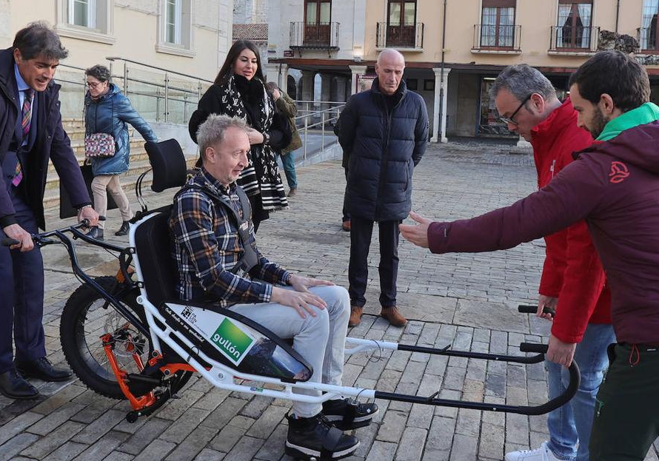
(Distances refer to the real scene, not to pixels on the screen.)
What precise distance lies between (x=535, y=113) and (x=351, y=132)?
275cm

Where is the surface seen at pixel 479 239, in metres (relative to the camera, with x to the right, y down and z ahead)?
(0.50, 0.03, 2.56)

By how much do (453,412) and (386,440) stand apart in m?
0.55

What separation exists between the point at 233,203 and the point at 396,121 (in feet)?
7.72

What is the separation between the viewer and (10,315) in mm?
4096

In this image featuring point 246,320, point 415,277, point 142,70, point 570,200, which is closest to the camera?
point 570,200

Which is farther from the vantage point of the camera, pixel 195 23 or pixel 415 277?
pixel 195 23

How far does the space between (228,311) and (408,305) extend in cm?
311

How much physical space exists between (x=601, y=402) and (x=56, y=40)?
3.08 m

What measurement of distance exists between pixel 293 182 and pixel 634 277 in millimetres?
10326

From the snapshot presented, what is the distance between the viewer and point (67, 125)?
502 inches

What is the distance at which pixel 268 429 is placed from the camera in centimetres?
384

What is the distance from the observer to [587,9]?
31661 millimetres

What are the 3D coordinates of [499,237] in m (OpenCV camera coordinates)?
(0.55, 0.02, 2.52)

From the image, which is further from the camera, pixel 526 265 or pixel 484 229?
pixel 526 265

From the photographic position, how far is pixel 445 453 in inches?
144

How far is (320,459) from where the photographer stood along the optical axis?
136 inches

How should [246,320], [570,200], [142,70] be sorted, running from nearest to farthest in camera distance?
[570,200]
[246,320]
[142,70]

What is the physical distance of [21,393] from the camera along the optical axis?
4.02m

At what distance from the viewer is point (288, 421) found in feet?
11.9

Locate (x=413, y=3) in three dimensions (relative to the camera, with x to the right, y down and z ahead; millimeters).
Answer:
(3560, -9625, 32775)

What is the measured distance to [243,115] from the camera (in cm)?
534

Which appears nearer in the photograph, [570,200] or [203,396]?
[570,200]
